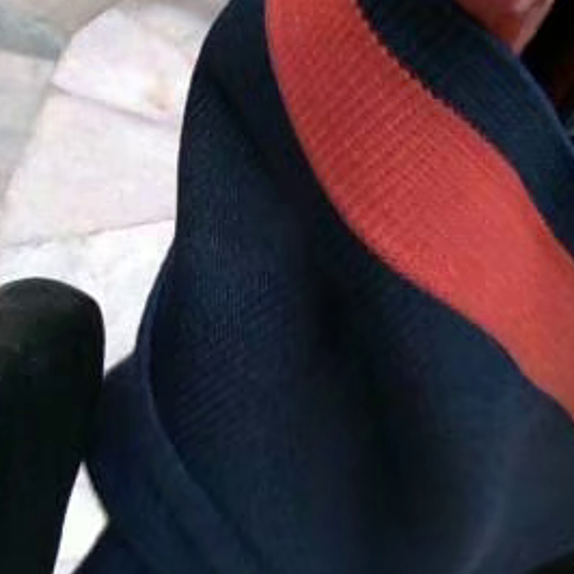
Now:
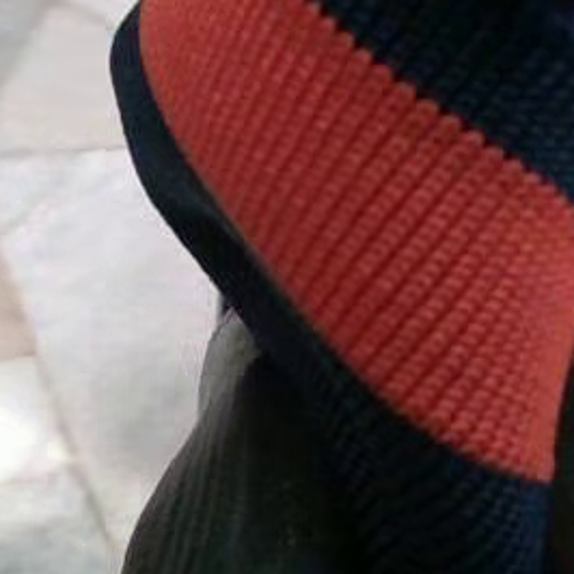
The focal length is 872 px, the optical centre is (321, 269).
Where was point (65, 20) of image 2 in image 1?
[65, 107]
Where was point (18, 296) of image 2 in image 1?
hidden
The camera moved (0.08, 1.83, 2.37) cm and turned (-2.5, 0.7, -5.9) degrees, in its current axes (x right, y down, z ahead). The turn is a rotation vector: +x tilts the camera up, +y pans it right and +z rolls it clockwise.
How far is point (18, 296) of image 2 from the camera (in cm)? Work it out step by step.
Match in image 1: hidden, so can't triangulate
Depth by eye ≈ 84.3 cm
